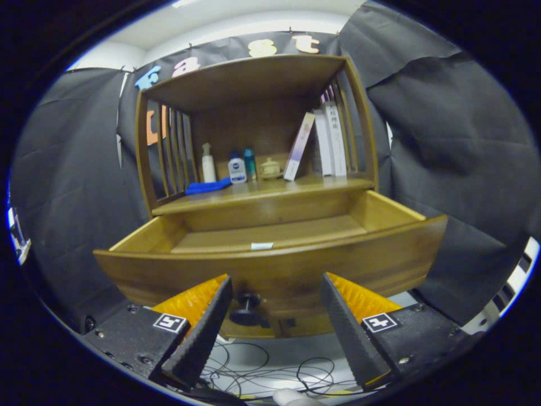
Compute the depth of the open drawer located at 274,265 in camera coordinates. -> 0.165 metres
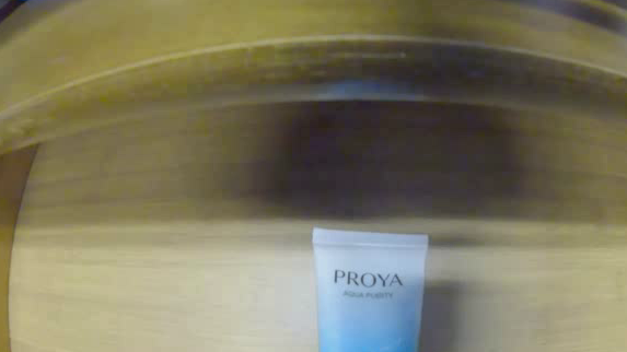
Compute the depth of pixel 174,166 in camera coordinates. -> 0.173 metres
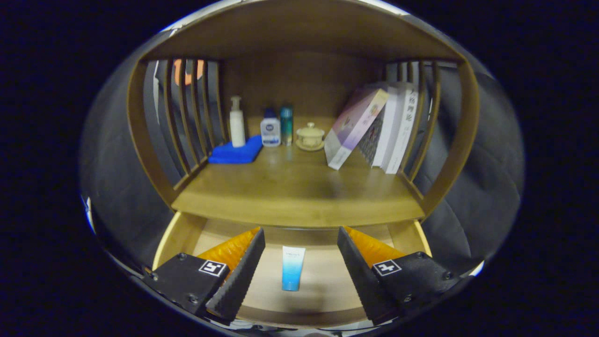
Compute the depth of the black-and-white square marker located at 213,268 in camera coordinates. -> 0.057 metres
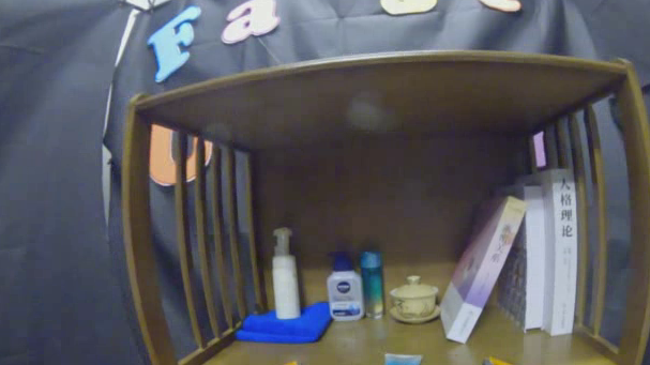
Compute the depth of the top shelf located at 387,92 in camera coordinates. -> 0.383 metres
